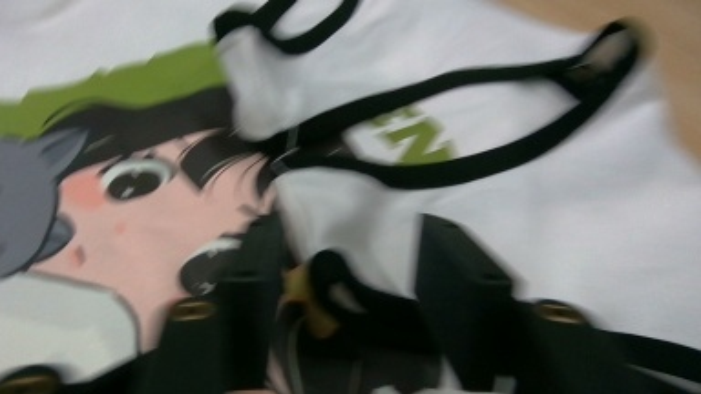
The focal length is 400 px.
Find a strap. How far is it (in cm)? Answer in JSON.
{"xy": [592, 86], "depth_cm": 15.0}
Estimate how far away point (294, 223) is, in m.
0.111
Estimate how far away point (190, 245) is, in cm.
12.2
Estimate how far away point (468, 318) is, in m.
0.071
